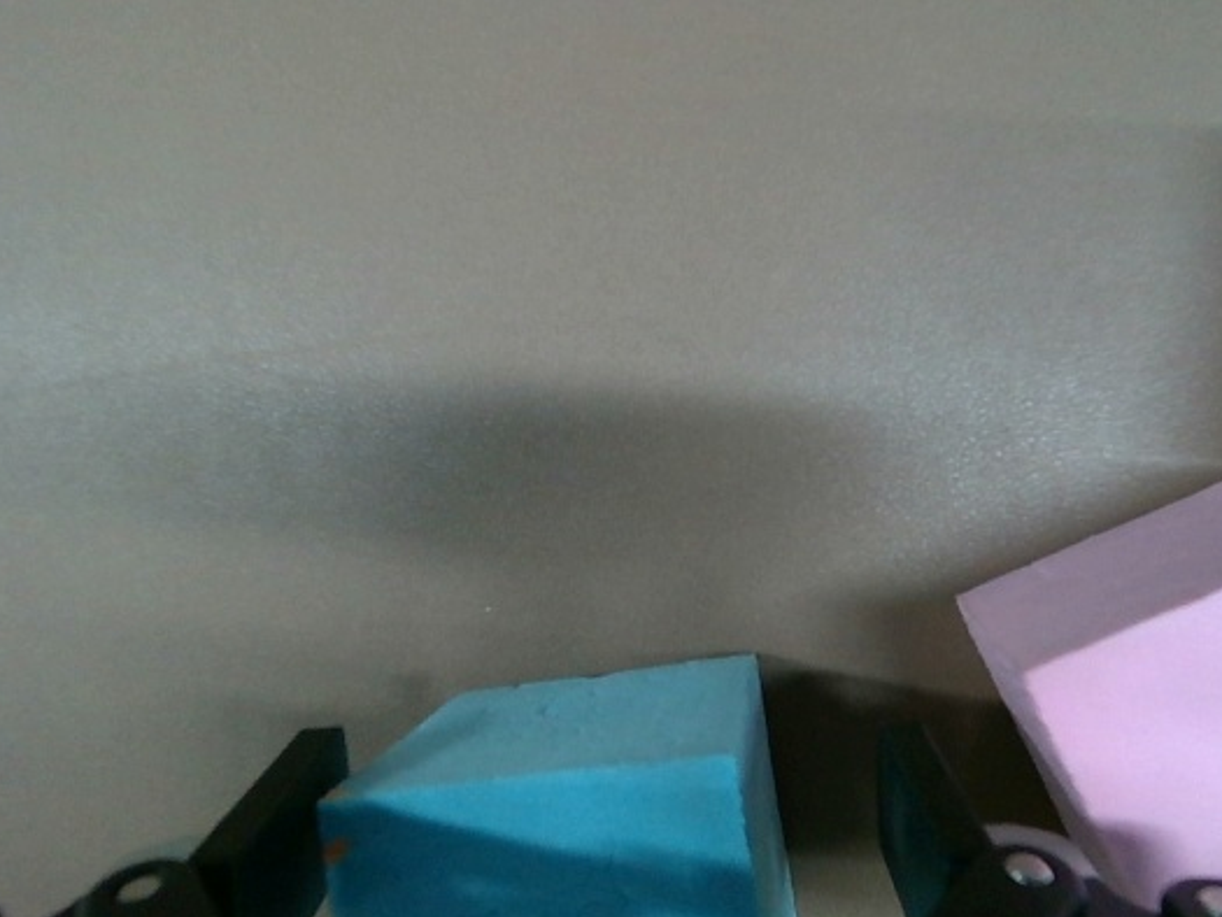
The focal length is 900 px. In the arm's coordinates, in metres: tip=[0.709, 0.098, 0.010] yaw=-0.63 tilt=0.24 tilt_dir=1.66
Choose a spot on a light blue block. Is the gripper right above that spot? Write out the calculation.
Light blue block: pixel (569, 820)
Going straight down, the gripper lands at: (616, 738)
Offset right in the image ≈ 0.002 m
Offset up in the image ≈ 0.002 m
Image right, in the arm's axes = (cos(yaw), sin(yaw)) = (cos(-0.63), sin(-0.63)) = (0.808, -0.589)
Image up, in the arm's axes = (-sin(yaw), cos(yaw)) = (0.589, 0.808)
Move = offset right · image right + offset up · image up = 0.002 · (0.808, -0.589) + 0.002 · (0.589, 0.808) = (0.003, 0.000) m
New position = tip + move = (0.709, 0.098) + (0.003, 0.000) = (0.712, 0.098) m
Distance to move = √(0.003² + 0.000²) = 0.003 m
Lined up (within 0.02 m)? 0.003 < 0.02, so yes
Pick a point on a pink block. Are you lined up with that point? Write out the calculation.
Pink block: pixel (1199, 664)
Going straight down, the gripper lands at: (616, 738)
Offset right in the image ≈ 0.083 m
Offset up in the image ≈ 0.024 m
Image right, in the arm's axes = (cos(yaw), sin(yaw)) = (cos(-0.63), sin(-0.63)) = (0.808, -0.589)
Image up, in the arm's axes = (-sin(yaw), cos(yaw)) = (0.589, 0.808)
Move = offset right · image right + offset up · image up = 0.083 · (0.808, -0.589) + 0.024 · (0.589, 0.808) = (0.081, -0.029) m
New position = tip + move = (0.709, 0.098) + (0.081, -0.029) = (0.790, 0.069) m
Distance to move = √(0.081² + (-0.029)²) = 0.086 m
Lined up (within 0.02 m)? 0.086 ≥ 0.02, so no
